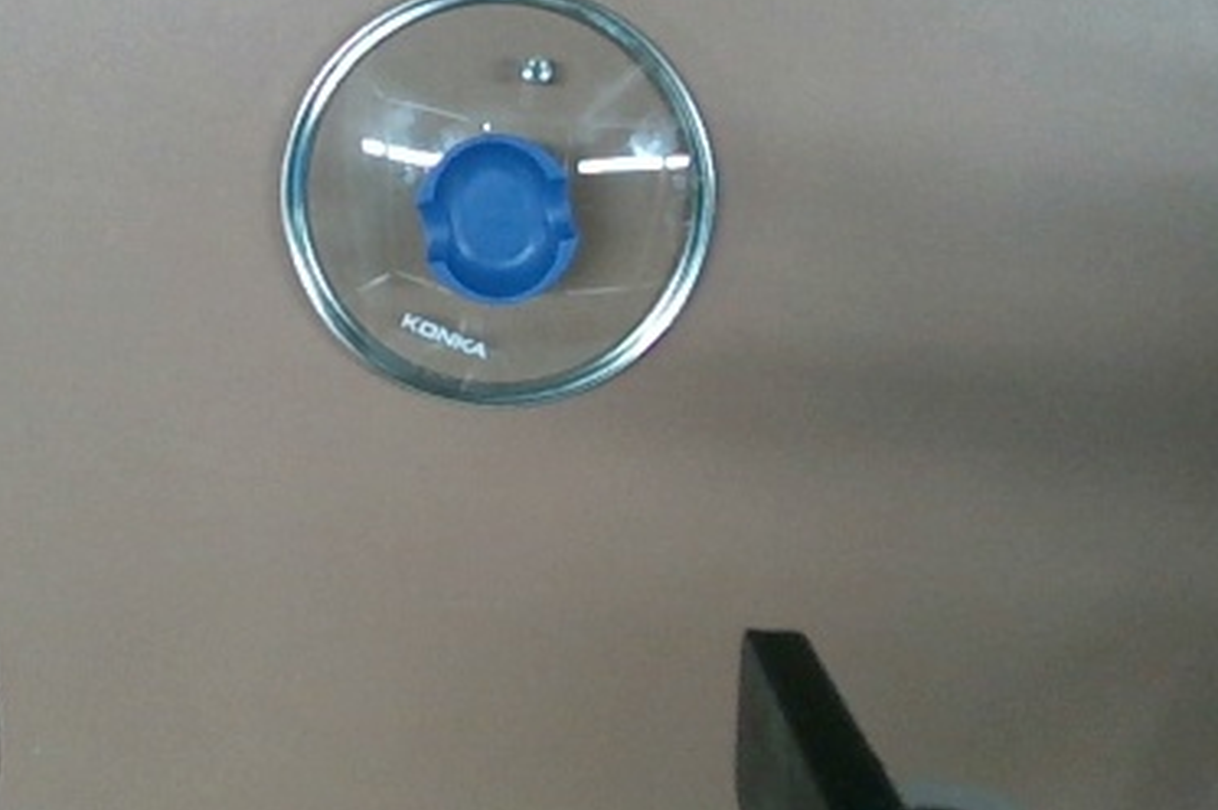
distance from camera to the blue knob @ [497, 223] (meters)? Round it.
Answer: approx. 0.46 m
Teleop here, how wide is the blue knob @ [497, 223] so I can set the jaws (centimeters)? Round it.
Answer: approx. 5 cm
